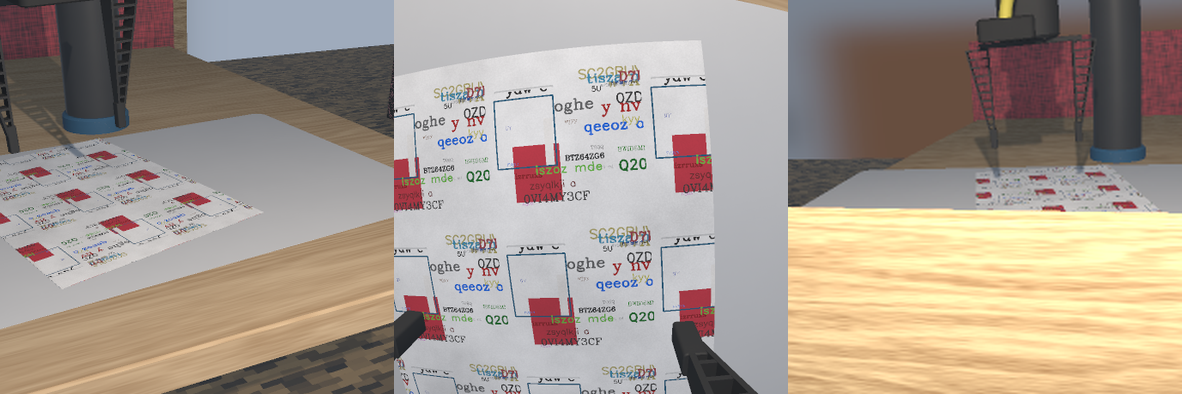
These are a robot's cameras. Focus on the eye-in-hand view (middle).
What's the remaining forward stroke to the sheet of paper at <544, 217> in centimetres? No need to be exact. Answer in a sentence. The axial distance from the jaws to the sheet of paper at <544, 217> is 7 centimetres.
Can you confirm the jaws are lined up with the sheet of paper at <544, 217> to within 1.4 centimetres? no
